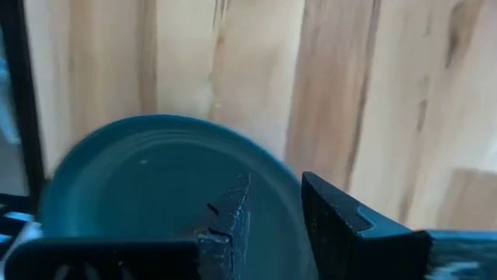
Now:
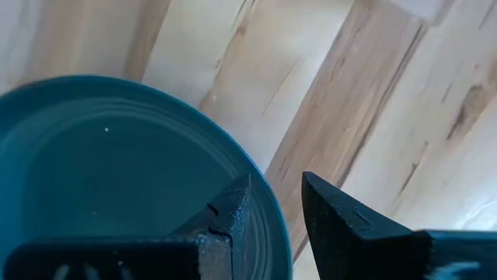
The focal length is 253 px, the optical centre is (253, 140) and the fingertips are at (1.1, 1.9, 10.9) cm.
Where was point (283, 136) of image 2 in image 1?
[288, 115]
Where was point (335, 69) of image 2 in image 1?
[312, 44]
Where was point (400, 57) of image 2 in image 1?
[369, 11]
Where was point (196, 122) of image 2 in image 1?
[210, 131]
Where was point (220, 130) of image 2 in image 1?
[230, 132]
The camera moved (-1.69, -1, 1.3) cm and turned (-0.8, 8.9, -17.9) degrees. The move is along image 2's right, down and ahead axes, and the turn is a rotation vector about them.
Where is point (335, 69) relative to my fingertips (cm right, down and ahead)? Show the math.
Same point in image 1: (312, 44)
Lens distortion: small
Corrected for the turn = (312, 44) rotated by (0.8, -8.9, 17.9) degrees = (299, 59)
Shift in x = 299 − 335 = -36 px
Pixels from centre = 299 − 253 = 46 px
Depth = (focal length × move right − pixels from centre × move ahead) / shift = (253 × (-1.69) − 46 × 1.3) / (-36) = (-427.57 − 59.8) / (-36) = -487.37 / (-36) = 13.5 cm
Right of the camera = (x − centre x) × depth / focal length = (335 − 253) × 13.5 / 253 = 4.4 cm
Down from the camera = (y − centre y) × depth / focal length = (69 − 140) × 13.5 / 253 = -3.8 cm
From the fingertips = (right, down, depth) − fingertips = (4.4, -3.8, 13.5) − (1.1, 1.9, 10.9) = (3.3, -5.7, 2.6) cm
Between the fingers? no
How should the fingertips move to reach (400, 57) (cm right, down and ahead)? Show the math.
Same point in image 1: (369, 11)
Lens distortion: small
Corrected for the turn = (369, 11) rotated by (0.8, -8.9, 17.9) degrees = (357, 49)
Shift in x = 357 − 400 = -43 px
Pixels from centre = 357 − 253 = 104 px
Depth = (focal length × move right − pixels from centre × move ahead) / shift = (253 × (-1.69) − 104 × 1.3) / (-43) = (-427.57 − 135.2) / (-43) = -562.77 / (-43) = 13.1 cm
Right of the camera = (x − centre x) × depth / focal length = (400 − 253) × 13.1 / 253 = 7.6 cm
Down from the camera = (y − centre y) × depth / focal length = (57 − 140) × 13.1 / 253 = -4.3 cm
From the fingertips = (right, down, depth) − fingertips = (7.6, -4.3, 13.1) − (1.1, 1.9, 10.9) = (6.5, -6.2, 2.2) cm
Between the fingers? no
